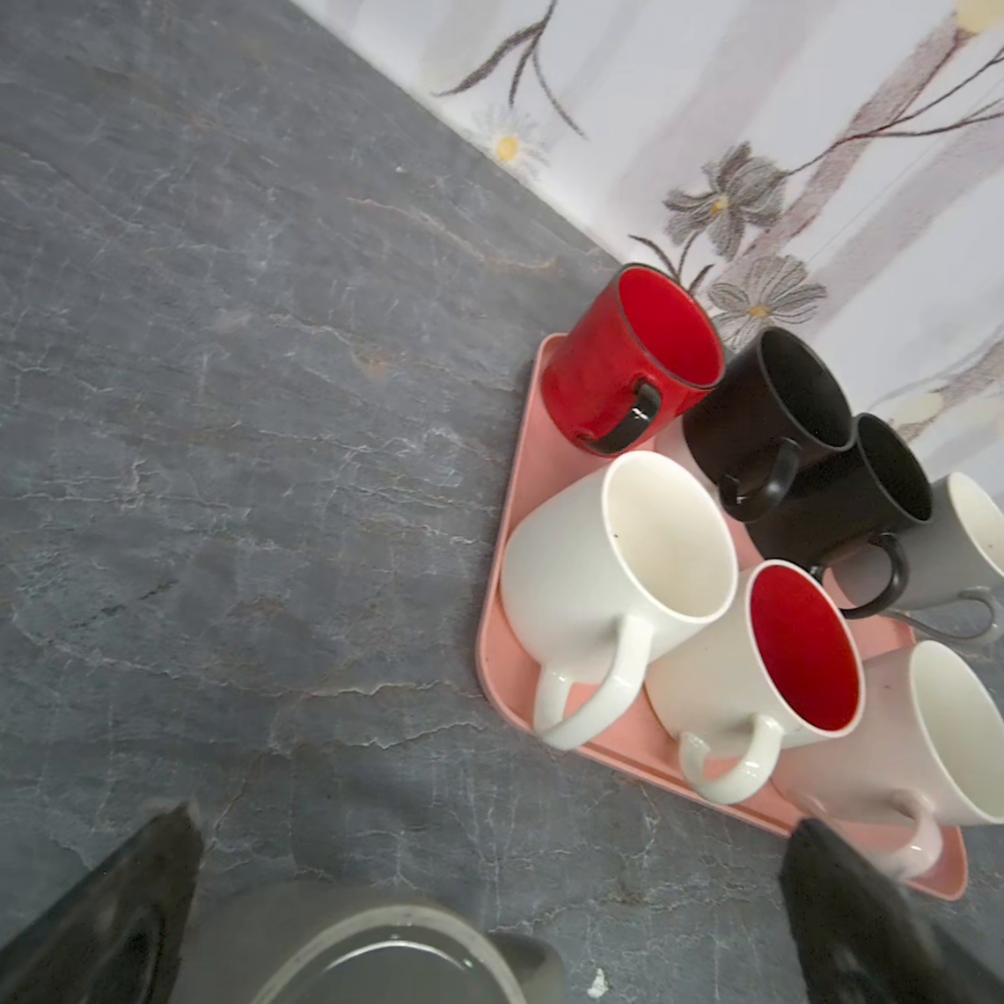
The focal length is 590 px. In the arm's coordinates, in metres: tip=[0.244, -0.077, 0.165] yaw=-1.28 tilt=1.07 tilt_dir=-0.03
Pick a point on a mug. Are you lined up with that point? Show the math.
Mug: pixel (383, 973)
Spot straight below the gripper: (263, 860)
Offset right in the image ≈ 0.004 m
Offset up in the image ≈ -0.021 m
Image right, in the arm's axes = (cos(yaw), sin(yaw)) = (cos(-1.28), sin(-1.28)) = (0.287, -0.958)
Image up, in the arm's axes = (-sin(yaw), cos(yaw)) = (0.958, 0.287)
Move = offset right × image right + offset up × image up = 0.004 × (0.287, -0.958) + (-0.021) × (0.958, 0.287) = (-0.019, -0.010) m
Target = tip + move = (0.244, -0.077) + (-0.019, -0.010) = (0.225, -0.087) m
Distance to move = √((-0.019)² + (-0.010)²) = 0.021 m
Lined up (within 0.02 m)? 0.021 ≥ 0.02, so no
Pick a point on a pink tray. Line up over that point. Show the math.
Pink tray: pixel (515, 496)
Spot straight below the gripper: (263, 860)
Offset right in the image ≈ 0.113 m
Offset up in the image ≈ 0.174 m
Image right, in the arm's axes = (cos(yaw), sin(yaw)) = (cos(-1.28), sin(-1.28)) = (0.287, -0.958)
Image up, in the arm's axes = (-sin(yaw), cos(yaw)) = (0.958, 0.287)
Move = offset right × image right + offset up × image up = 0.113 × (0.287, -0.958) + 0.174 × (0.958, 0.287) = (0.199, -0.058) m
Target = tip + move = (0.244, -0.077) + (0.199, -0.058) = (0.443, -0.135) m
Distance to move = √(0.199² + (-0.058)²) = 0.207 m
Lined up already (within 0.02 m)? 0.207 ≥ 0.02, so no
